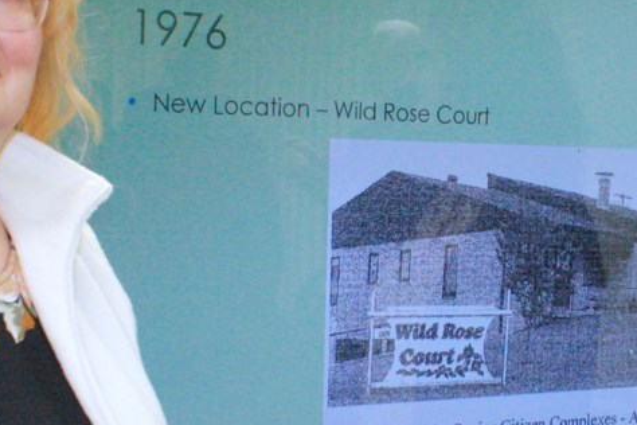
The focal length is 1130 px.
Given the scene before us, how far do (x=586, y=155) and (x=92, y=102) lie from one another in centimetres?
91

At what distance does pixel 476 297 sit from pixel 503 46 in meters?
0.45

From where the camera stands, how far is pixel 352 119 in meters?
1.87

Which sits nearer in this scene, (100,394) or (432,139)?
(100,394)

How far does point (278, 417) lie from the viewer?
1.86m

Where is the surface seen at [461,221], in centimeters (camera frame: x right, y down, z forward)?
(25, 2, 196)

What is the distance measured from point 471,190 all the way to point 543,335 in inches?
12.2

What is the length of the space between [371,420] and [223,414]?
26 cm

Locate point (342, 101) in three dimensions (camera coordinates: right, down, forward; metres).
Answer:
(0.04, -0.18, 1.87)

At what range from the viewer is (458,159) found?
1.96 metres

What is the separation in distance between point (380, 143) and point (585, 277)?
1.61 feet

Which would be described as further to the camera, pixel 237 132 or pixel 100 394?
pixel 237 132

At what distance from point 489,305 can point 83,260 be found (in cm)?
85

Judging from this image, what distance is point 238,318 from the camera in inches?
71.6

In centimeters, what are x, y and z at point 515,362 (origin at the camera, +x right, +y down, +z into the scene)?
(36, 27, 202)

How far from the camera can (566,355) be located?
2.07m

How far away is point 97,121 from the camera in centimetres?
146

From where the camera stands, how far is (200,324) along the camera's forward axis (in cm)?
179

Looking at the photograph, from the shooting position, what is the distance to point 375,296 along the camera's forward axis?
190cm

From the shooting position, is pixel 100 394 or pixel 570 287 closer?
pixel 100 394

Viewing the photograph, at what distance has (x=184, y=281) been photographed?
1.78m
